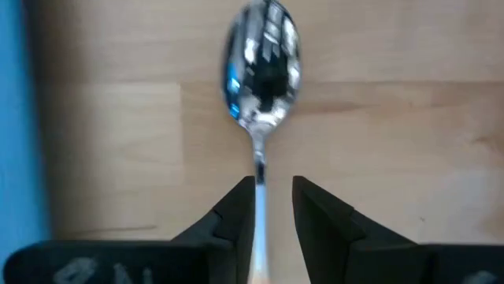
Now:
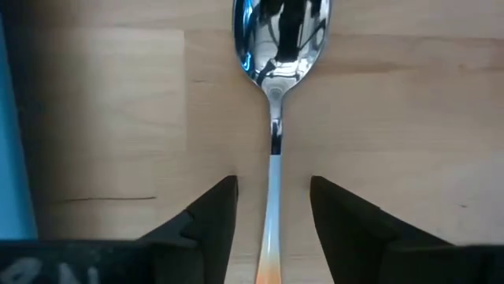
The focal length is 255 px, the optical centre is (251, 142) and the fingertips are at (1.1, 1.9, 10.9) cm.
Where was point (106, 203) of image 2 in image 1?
[112, 234]
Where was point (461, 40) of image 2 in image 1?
[409, 84]
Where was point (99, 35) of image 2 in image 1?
[107, 89]
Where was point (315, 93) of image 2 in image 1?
[292, 130]
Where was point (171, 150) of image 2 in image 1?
[170, 183]
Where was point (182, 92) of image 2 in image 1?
[179, 134]
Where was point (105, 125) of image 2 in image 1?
[112, 165]
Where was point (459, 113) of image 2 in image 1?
[412, 142]
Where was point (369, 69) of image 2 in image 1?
[336, 109]
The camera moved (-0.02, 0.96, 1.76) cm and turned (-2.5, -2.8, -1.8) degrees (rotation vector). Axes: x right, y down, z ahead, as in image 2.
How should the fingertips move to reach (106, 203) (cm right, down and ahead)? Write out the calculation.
In image 1: (112, 234)
Lens distortion: small
Without the rotation = (112, 234) rotated by (2.5, 2.8, 1.8) degrees = (127, 215)
Shift in x = 127 - 106 = 21 px
Pixels from centre = 127 - 251 = -124 px
Depth = (focal length × move right - pixels from centre × move ahead) / shift = (255 × (-0.02) - (-124) × 1.76) / 21 = (-5.1 - (-218.24)) / 21 = 213.14 / 21 = 10.1 cm
Right of the camera = (x - centre x) × depth / focal length = (106 - 251) × 10.1 / 255 = -5.7 cm
Down from the camera = (y - centre y) × depth / focal length = (203 - 142) × 10.1 / 255 = 2.4 cm
From the fingertips = (right, down, depth) - fingertips = (-5.7, 2.4, 10.1) - (1.1, 1.9, 10.9) = (-6.8, 0.5, -0.8) cm
Is that point where the fingertips would close? no
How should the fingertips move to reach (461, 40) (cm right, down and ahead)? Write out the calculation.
In image 1: (409, 84)
Lens distortion: small
Without the rotation = (409, 84) rotated by (2.5, 2.8, 1.8) degrees = (431, 75)
Shift in y = 75 - 40 = 35 px
Pixels from centre = 75 - 142 = -67 px
Depth = (focal length × move down - pixels from centre × move ahead) / shift = (255 × 0.96 - (-67) × 1.76) / 35 = (244.8 - (-117.92)) / 35 = 362.72 / 35 = 10.4 cm
Right of the camera = (x - centre x) × depth / focal length = (461 - 251) × 10.4 / 255 = 8.6 cm
Down from the camera = (y - centre y) × depth / focal length = (40 - 142) × 10.4 / 255 = -4.2 cm
From the fingertips = (right, down, depth) - fingertips = (8.6, -4.2, 10.4) - (1.1, 1.9, 10.9) = (7.5, -6.1, -0.5) cm
Is that point where the fingertips would close? no
